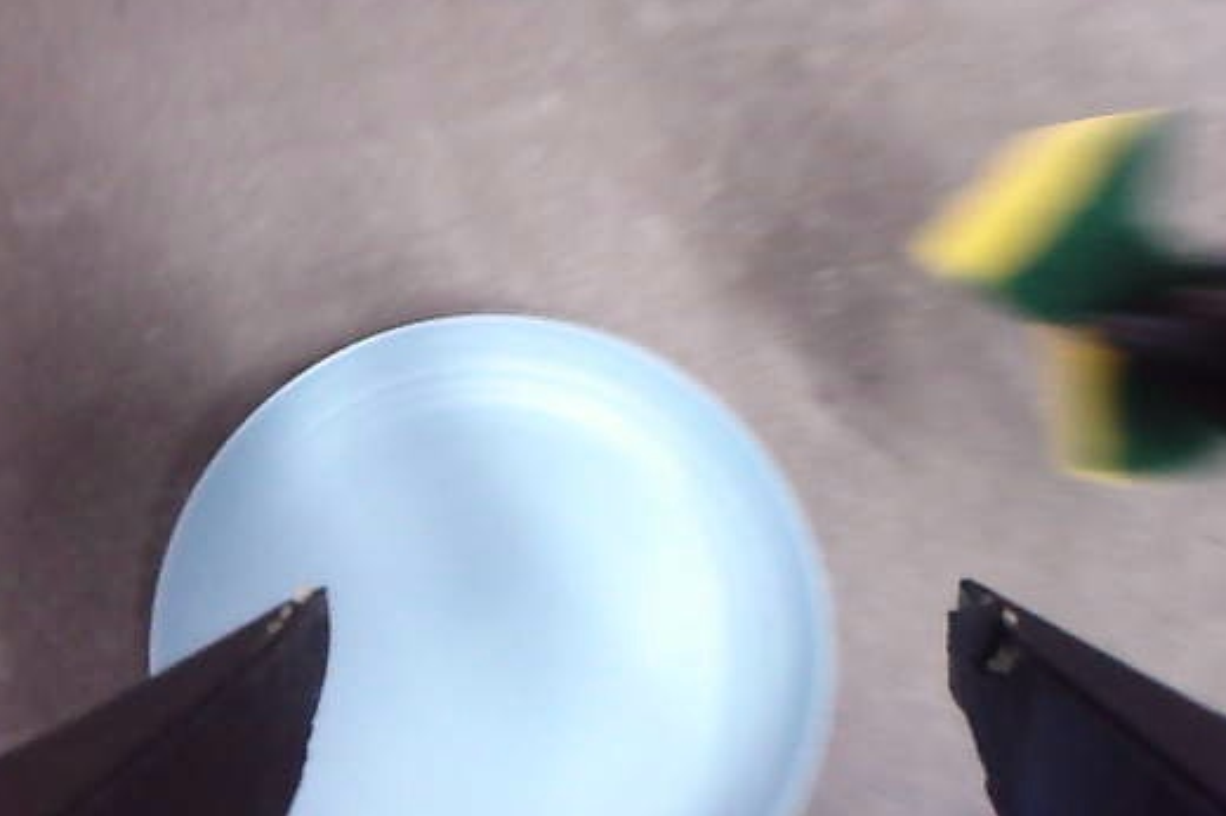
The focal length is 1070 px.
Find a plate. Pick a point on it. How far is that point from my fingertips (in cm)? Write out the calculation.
Where the fingertips would meet: pixel (639, 621), depth ≈ 13.3 cm
Plate: pixel (578, 703), depth ≈ 33.3 cm
Forward = object depth − fingertip depth = 33.3 − 13.3 = 20.0 cm
Right of the fingertips ≈ -1.9 cm
Down from the fingertips ≈ 6.6 cm
Distance = √(forward² + right² + down²) = √(20.0² + (-1.9)² + 6.6²) = 21.1 cm
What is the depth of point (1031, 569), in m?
0.41
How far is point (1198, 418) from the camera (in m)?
0.26
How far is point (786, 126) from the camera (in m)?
0.46
